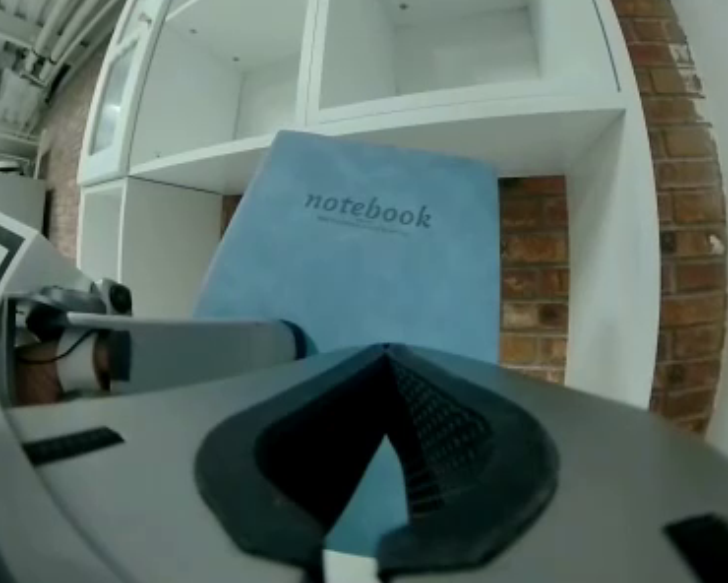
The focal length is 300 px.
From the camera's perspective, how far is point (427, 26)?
0.389 m

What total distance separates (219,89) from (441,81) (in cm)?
50.3

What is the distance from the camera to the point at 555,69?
260mm

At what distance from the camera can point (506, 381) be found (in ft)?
0.281

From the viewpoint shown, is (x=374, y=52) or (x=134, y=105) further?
(x=134, y=105)

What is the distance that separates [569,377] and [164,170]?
68.4 cm

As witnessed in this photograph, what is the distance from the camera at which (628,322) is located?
0.197 meters

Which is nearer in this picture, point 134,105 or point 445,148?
point 445,148

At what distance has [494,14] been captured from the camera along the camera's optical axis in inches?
13.22

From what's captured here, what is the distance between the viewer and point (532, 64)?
33.7 centimetres

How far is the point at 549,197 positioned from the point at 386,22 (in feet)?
1.397

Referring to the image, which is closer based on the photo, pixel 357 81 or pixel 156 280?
pixel 357 81

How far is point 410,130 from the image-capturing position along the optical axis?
0.228 metres

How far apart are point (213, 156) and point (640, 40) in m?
0.754

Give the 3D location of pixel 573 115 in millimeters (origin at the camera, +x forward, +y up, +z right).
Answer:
(168, 127, 163)

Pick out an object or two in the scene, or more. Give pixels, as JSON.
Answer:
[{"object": "cover", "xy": [361, 257]}]

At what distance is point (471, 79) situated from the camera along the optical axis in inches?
15.16

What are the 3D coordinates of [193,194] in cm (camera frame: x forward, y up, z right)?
(56.2, 18.5, -36.3)
